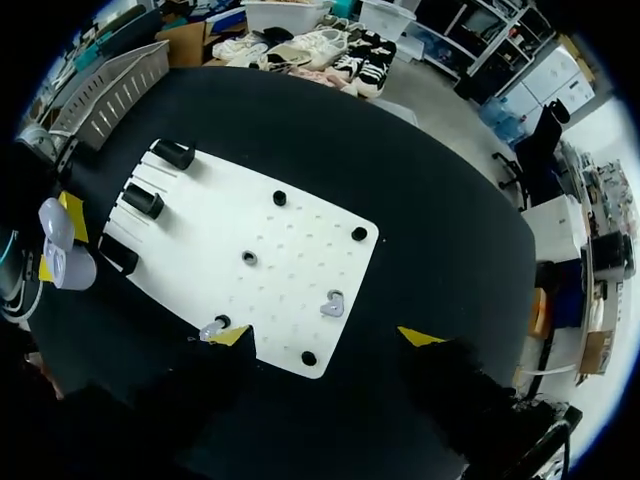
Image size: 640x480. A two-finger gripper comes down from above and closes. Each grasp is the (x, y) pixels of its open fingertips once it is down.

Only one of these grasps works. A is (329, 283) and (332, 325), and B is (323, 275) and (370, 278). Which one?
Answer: A

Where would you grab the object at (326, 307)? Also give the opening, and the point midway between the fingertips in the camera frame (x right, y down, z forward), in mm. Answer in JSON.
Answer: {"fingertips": [[319, 324], [334, 282]], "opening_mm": 38, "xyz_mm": [2, 44, 174]}

